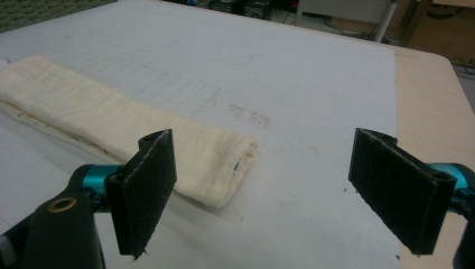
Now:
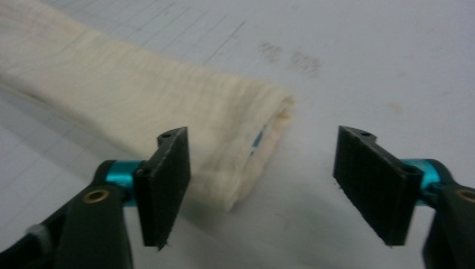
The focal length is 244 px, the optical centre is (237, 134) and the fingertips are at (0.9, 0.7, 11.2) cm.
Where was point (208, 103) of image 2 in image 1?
[202, 146]
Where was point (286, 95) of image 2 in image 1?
[252, 141]
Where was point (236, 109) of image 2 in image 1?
[221, 149]
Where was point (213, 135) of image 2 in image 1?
[206, 166]
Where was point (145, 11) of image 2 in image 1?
[146, 77]
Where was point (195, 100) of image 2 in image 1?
[193, 143]
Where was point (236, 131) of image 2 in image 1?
[222, 162]
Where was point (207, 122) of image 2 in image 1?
[202, 158]
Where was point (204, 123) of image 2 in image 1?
[200, 158]
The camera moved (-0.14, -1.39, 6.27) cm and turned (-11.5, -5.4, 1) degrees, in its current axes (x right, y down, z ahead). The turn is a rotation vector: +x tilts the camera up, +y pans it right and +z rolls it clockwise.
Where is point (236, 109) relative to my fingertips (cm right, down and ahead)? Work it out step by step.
Match in image 1: (221, 149)
Lens distortion: small
With the camera's turn undone = (221, 149) rotated by (11.5, 5.4, -1) degrees = (244, 100)
Shift in y = 100 - 109 = -9 px, too small to triangulate
Depth by eye ~ 11.9 cm
Right of the camera = (x - centre x) * depth / focal length = (236 - 237) * 11.9 / 244 = 0.0 cm
Down from the camera = (y - centre y) * depth / focal length = (109 - 134) * 11.9 / 244 = -1.2 cm
From the fingertips = (right, down, depth) - fingertips = (0.0, -1.2, 11.9) - (0.9, 0.7, 11.2) = (-0.9, -1.9, 0.7) cm
Between the fingers? maybe
